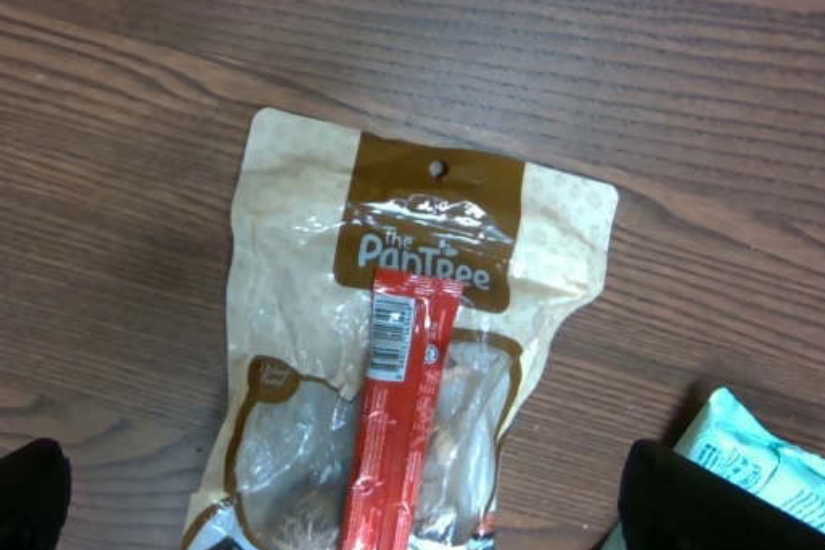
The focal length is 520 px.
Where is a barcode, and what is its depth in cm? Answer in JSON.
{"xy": [393, 307], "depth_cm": 19.7}
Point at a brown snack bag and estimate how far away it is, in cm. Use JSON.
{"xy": [357, 201], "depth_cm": 20.2}
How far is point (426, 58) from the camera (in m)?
0.21
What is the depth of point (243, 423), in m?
0.22
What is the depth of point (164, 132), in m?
0.21
